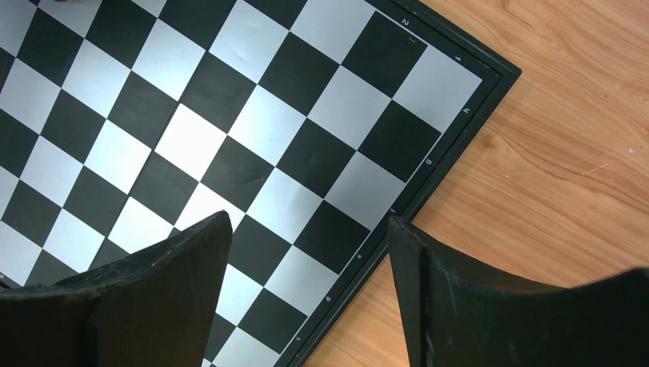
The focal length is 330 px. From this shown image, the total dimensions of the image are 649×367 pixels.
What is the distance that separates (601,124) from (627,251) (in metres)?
0.083

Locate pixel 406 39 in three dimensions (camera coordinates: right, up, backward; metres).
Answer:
(0.047, 0.080, -0.183)

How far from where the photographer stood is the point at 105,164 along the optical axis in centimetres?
21.3

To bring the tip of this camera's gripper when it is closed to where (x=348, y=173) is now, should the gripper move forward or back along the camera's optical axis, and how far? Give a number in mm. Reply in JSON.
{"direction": "forward", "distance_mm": 48}

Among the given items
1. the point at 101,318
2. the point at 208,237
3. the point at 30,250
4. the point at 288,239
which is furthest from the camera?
the point at 30,250

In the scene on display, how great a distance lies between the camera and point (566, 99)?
7.74 inches

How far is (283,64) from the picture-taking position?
192 mm

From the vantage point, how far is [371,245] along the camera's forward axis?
20.2 cm

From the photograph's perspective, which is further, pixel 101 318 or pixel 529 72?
pixel 529 72

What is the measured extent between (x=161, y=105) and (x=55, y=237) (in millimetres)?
123

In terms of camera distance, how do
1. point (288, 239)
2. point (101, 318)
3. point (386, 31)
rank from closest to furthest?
1. point (101, 318)
2. point (386, 31)
3. point (288, 239)

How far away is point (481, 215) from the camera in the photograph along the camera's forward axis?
212 mm

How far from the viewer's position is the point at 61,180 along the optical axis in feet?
0.715

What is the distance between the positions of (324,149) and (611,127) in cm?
17.4

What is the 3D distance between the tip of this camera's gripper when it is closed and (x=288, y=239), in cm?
6.2

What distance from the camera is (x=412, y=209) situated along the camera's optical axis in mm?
197

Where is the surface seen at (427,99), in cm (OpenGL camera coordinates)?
(6.0, 4.7, -18.6)

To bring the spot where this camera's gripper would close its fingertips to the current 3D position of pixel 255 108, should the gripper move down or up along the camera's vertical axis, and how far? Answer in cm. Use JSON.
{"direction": "up", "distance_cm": 6.2}

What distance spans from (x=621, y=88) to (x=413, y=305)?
0.642 ft

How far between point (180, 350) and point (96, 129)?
174mm

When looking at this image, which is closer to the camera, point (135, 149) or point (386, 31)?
point (386, 31)

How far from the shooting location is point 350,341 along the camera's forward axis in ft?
0.761

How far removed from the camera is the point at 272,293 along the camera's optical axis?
0.701ft

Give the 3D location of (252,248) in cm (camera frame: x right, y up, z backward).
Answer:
(-4.4, -4.3, -21.0)

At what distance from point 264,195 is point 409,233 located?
0.371 feet

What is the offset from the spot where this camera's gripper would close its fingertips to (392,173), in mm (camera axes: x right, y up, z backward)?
(48, 23, -45)
